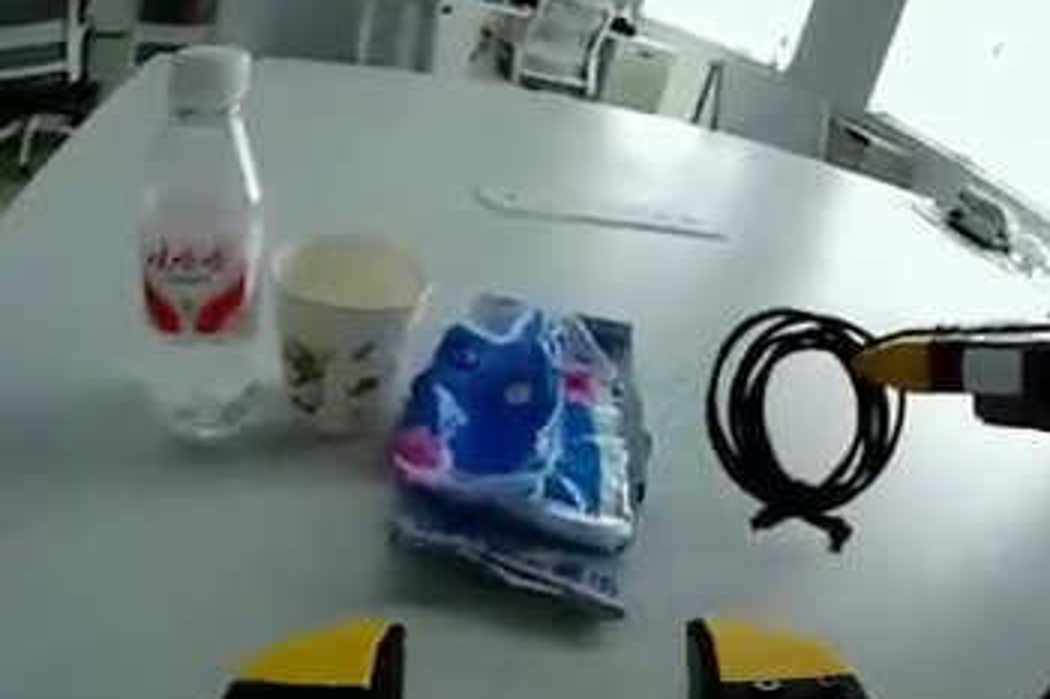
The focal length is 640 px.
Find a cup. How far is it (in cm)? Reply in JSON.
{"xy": [343, 310], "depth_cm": 25.0}
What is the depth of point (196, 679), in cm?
17.7
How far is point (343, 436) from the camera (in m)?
0.297
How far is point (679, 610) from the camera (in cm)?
26.5
